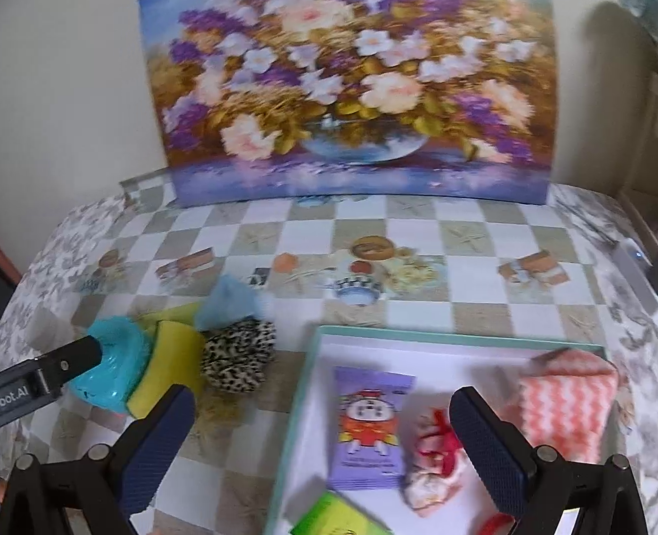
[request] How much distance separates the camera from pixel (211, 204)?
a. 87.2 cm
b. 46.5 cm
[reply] b. 46.5 cm
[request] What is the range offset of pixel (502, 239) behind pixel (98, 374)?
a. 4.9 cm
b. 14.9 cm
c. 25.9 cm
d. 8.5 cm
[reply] b. 14.9 cm
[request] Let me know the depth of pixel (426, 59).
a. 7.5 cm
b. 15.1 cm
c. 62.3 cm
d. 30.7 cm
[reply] d. 30.7 cm
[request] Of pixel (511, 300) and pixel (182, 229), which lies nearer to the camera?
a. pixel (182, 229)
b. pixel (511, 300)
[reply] b. pixel (511, 300)
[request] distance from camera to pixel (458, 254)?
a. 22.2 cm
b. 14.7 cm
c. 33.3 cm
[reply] c. 33.3 cm
